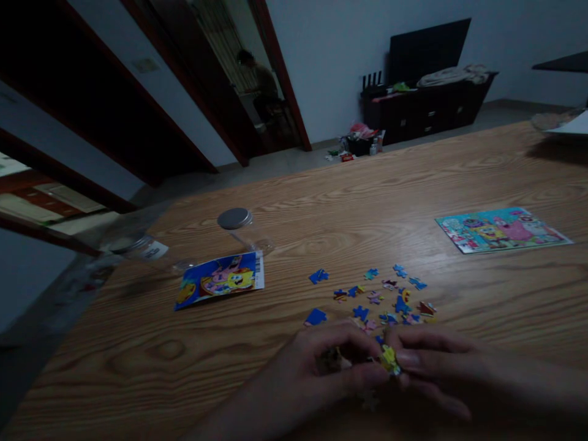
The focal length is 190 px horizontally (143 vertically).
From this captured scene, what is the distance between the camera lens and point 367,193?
17.57 inches

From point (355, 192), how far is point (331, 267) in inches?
10.33

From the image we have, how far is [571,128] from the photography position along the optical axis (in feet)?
1.137

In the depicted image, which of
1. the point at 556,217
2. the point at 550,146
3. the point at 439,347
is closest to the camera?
the point at 439,347

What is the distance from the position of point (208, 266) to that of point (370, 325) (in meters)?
0.323

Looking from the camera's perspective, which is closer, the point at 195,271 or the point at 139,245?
the point at 139,245

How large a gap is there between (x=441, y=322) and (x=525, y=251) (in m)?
0.201

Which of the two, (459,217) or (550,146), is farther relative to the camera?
(550,146)

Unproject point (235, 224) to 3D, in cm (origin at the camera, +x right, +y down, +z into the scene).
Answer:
(-8.9, 0.7, 31.9)

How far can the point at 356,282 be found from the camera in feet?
0.953

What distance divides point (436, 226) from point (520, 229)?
0.127 meters

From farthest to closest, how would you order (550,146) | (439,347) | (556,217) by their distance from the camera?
(550,146)
(556,217)
(439,347)

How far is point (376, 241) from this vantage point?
33.8 cm

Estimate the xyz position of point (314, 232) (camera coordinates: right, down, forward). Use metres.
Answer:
(0.048, 0.032, 0.402)

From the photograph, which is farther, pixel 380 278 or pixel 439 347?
pixel 380 278

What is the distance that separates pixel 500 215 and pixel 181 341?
1.967ft

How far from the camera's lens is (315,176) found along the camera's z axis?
585 millimetres

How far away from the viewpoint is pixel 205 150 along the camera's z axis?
2331 millimetres

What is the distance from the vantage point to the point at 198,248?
1.529ft

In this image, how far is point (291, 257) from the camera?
37.1cm

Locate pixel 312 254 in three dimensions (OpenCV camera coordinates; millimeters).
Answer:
(38, 86, 359)

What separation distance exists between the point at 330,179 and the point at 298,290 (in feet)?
1.310

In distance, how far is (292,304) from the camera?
0.298m
